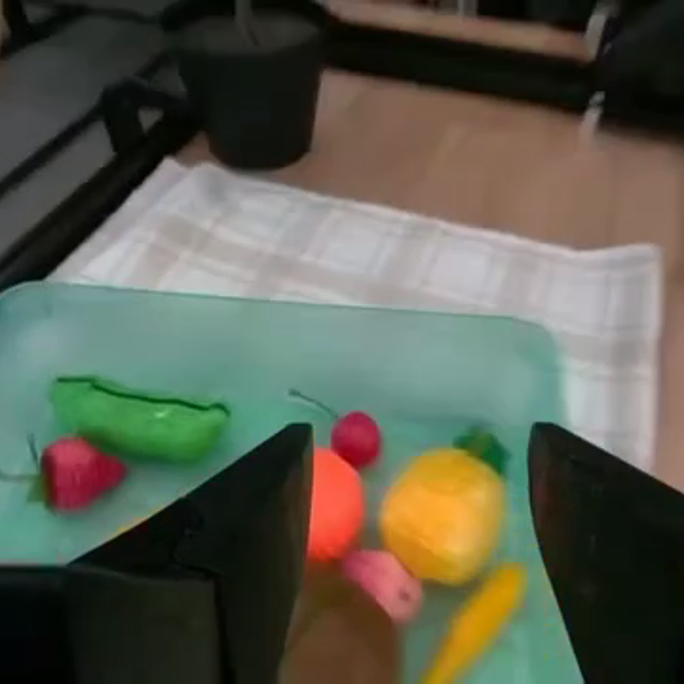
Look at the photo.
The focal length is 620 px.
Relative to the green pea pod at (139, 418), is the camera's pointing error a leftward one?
no
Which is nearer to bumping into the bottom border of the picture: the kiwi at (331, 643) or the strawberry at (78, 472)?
the kiwi
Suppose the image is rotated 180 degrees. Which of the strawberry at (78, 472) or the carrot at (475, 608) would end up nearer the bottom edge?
the strawberry
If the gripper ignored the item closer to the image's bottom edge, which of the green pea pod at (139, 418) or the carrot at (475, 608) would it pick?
the green pea pod
